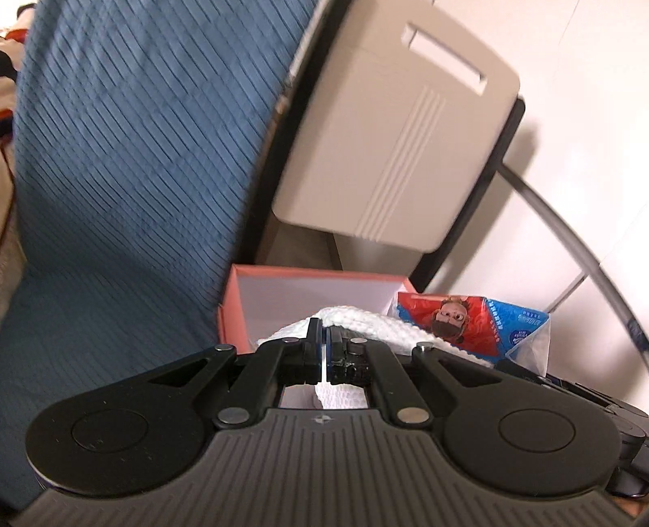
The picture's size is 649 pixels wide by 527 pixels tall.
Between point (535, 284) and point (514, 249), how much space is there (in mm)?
84

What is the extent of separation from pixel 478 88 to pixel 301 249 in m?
0.949

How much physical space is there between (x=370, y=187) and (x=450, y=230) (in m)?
0.184

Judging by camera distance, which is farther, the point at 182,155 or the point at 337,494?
the point at 182,155

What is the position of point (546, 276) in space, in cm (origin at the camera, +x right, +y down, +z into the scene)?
(37.0, 3.5, 40.9)

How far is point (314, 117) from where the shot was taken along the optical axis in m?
0.318

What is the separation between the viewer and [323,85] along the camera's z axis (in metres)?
0.297

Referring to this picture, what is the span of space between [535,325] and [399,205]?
0.904ft

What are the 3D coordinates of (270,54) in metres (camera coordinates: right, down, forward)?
(-0.055, -0.203, 0.256)

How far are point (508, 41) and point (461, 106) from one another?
0.492m

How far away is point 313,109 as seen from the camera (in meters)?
0.312

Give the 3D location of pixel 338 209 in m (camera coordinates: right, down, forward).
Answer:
(0.018, -0.061, 0.402)

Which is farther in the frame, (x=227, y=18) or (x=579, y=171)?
(x=579, y=171)

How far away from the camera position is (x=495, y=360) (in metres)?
0.195

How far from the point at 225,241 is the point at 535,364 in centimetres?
36.1

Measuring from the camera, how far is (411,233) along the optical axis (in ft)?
1.516

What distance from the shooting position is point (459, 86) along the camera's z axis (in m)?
0.331

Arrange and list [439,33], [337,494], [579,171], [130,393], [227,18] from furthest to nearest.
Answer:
[579,171] → [439,33] → [227,18] → [130,393] → [337,494]

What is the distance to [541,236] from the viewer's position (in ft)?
1.418

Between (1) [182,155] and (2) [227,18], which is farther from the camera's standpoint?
(1) [182,155]

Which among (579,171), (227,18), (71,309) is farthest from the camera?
(579,171)

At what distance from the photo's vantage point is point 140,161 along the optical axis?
0.296 m

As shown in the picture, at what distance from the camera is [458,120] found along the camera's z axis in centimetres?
36.3
